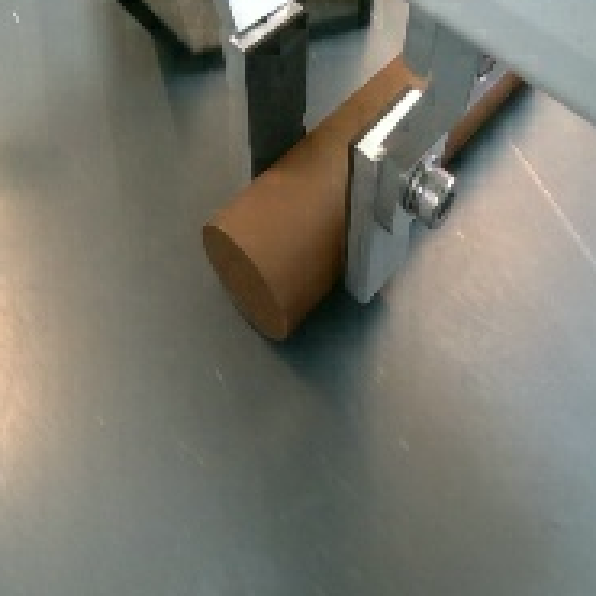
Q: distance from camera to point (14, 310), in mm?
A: 147 mm
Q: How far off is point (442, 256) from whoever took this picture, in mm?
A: 157 mm
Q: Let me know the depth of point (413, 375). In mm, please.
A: 138 mm
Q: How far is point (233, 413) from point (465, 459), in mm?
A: 60 mm
